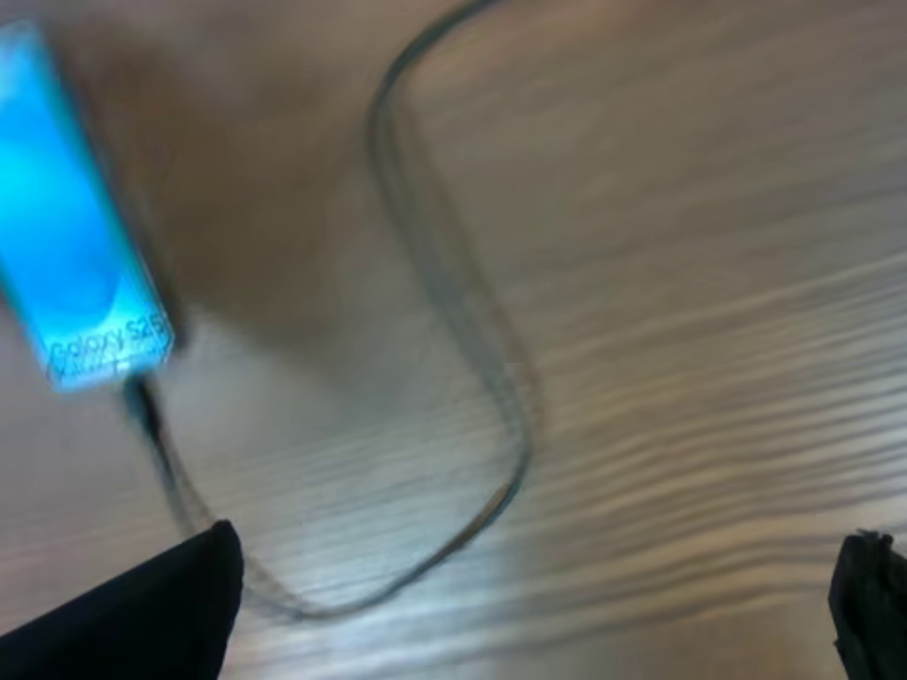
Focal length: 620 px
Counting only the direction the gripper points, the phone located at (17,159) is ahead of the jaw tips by 0.199 m.
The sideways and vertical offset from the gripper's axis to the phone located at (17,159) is 0.227 m to the left and 0.032 m up.
